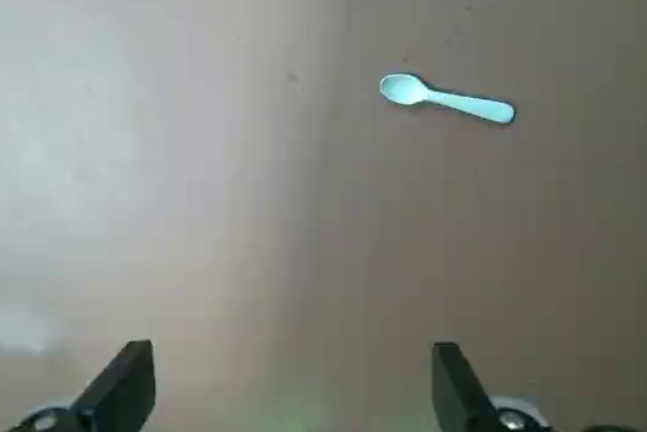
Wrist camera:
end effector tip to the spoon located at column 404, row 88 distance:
437mm
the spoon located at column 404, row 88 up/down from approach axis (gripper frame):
up by 116mm
